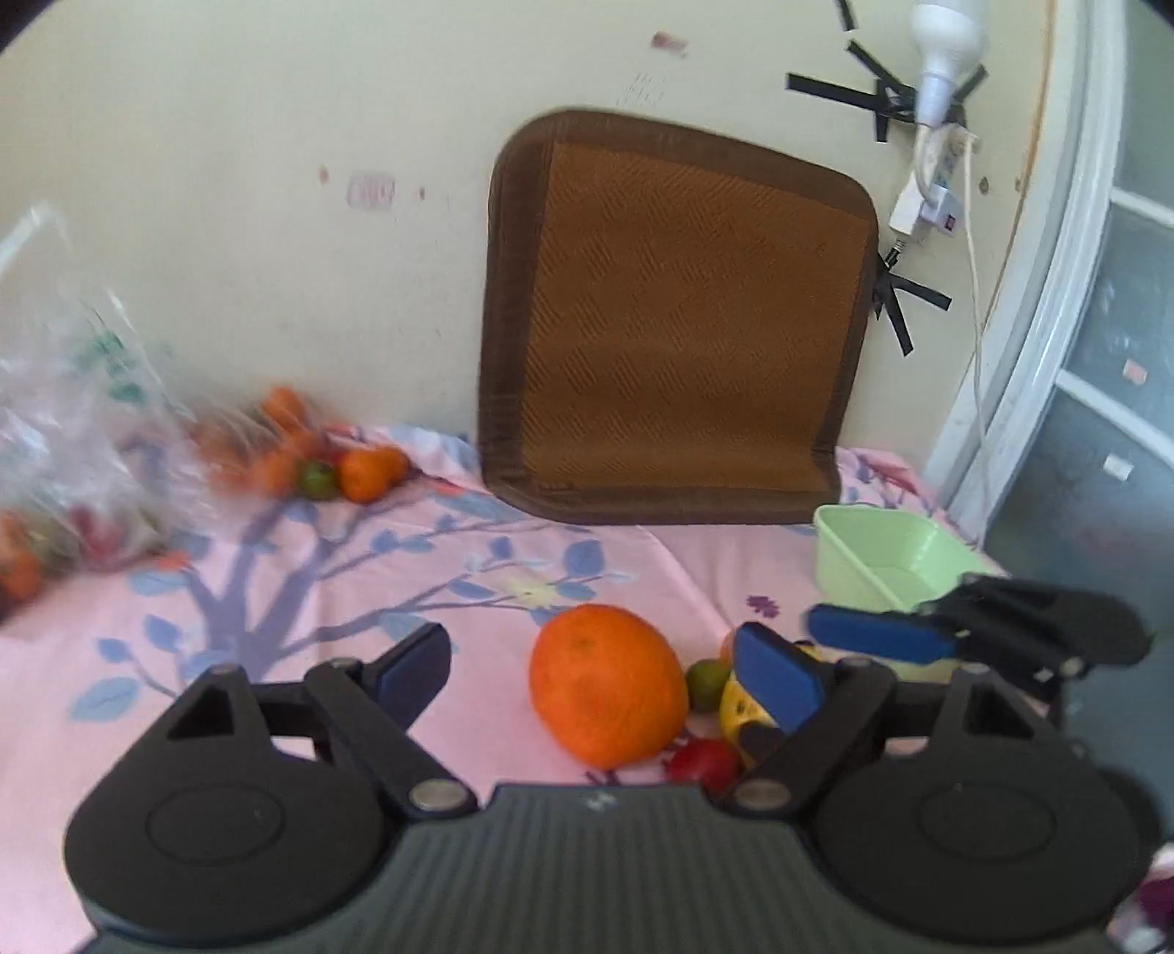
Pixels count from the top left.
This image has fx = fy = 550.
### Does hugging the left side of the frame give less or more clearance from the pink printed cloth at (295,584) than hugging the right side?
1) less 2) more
1

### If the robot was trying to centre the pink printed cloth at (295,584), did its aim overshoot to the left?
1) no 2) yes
1

